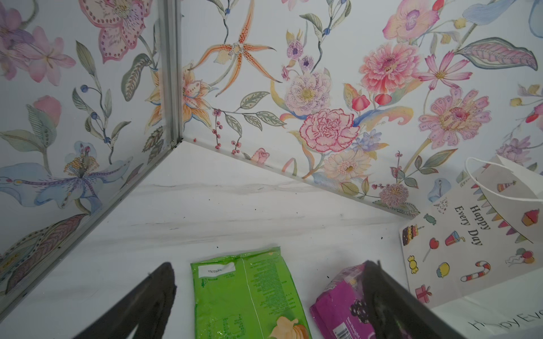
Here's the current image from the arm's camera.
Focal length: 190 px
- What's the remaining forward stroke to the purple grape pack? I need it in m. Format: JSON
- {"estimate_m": 0.103}
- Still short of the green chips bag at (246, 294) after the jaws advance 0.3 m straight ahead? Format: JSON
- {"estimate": false}
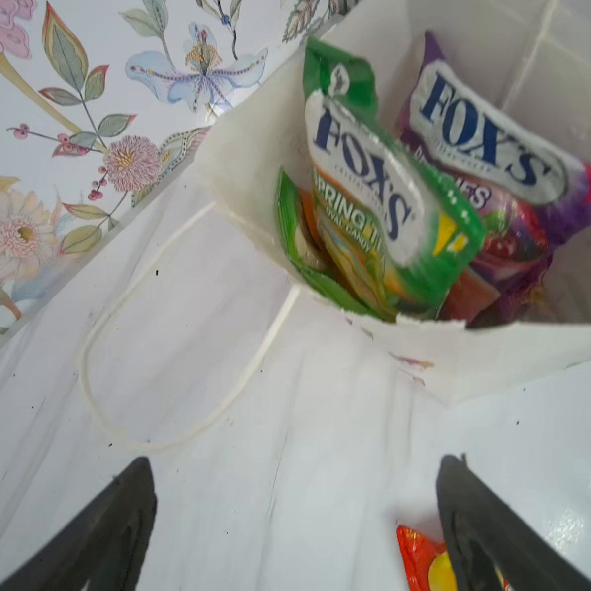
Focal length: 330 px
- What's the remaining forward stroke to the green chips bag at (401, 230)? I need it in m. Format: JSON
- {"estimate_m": 0.079}
